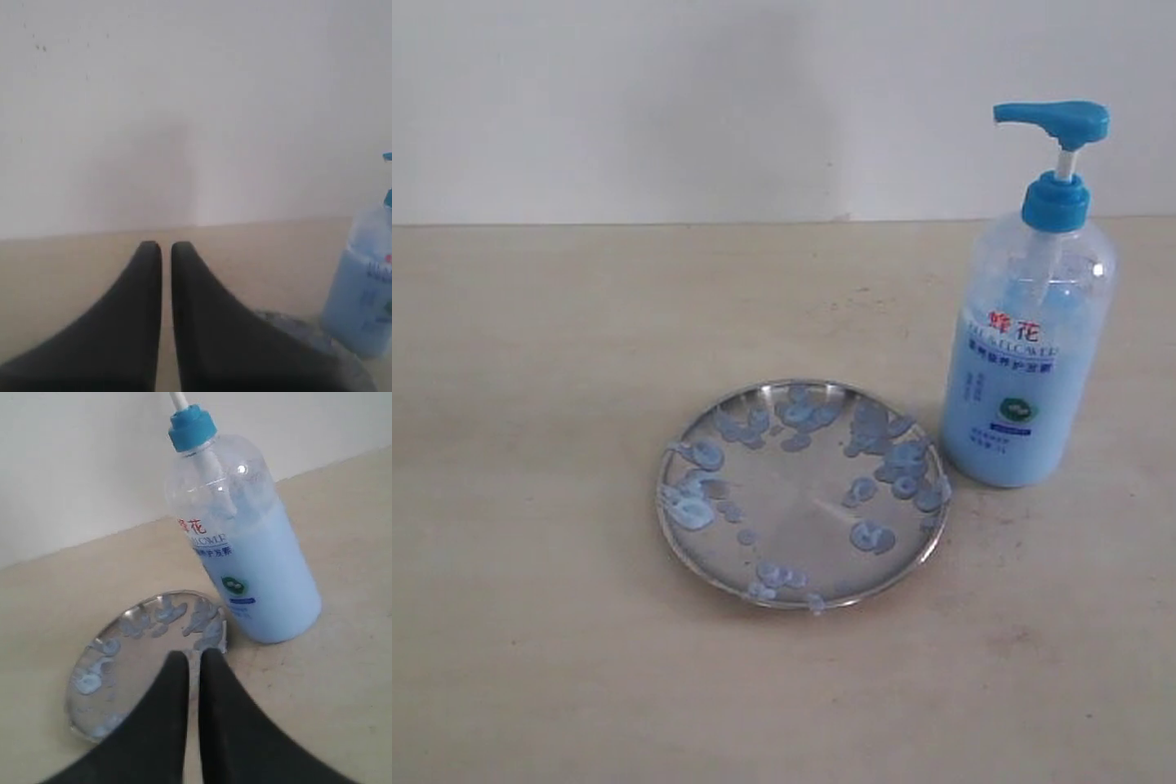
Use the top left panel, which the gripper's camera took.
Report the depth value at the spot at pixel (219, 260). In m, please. 0.716
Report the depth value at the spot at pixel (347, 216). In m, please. 0.925
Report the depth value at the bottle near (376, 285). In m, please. 0.475
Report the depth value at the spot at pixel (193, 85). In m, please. 0.639
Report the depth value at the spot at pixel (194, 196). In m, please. 0.743
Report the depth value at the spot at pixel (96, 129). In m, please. 0.610
